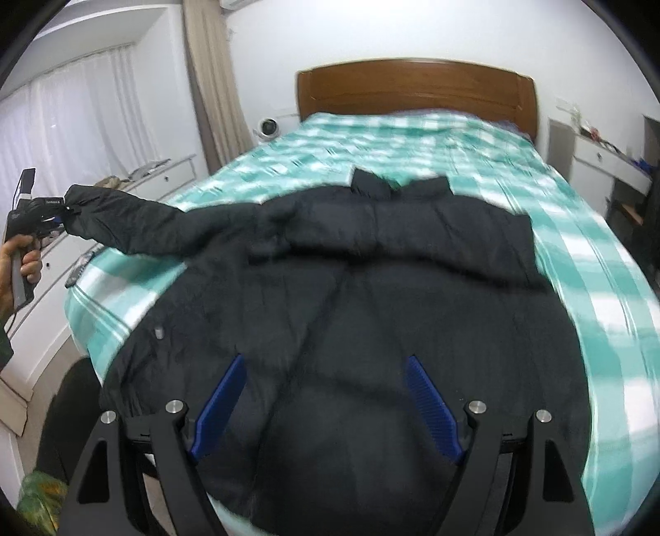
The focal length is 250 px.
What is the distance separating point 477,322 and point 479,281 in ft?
0.22

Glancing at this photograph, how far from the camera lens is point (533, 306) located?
0.20 m

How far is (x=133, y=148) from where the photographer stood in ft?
5.29

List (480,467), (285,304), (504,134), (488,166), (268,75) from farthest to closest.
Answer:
(268,75) > (504,134) > (488,166) > (285,304) > (480,467)

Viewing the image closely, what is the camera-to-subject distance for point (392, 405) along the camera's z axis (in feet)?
0.48

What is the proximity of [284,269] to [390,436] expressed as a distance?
0.726 feet

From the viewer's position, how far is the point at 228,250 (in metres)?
0.36

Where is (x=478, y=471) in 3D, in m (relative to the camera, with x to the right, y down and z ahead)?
(0.039, 0.048, 0.042)

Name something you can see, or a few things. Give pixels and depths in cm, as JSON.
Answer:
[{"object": "headboard", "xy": [417, 91], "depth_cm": 126.8}, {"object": "jacket", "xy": [351, 330], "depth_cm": 20.1}]

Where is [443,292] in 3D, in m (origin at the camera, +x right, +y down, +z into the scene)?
(0.118, 0.009, 0.235)

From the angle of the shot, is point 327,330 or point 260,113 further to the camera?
point 260,113

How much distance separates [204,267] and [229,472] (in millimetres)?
281

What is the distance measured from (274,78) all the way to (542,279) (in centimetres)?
232.7

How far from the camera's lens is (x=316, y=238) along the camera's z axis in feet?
1.01

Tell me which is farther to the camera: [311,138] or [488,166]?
[311,138]

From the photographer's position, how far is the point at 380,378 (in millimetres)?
163

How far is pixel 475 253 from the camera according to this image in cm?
25.8

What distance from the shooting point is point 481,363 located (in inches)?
6.30
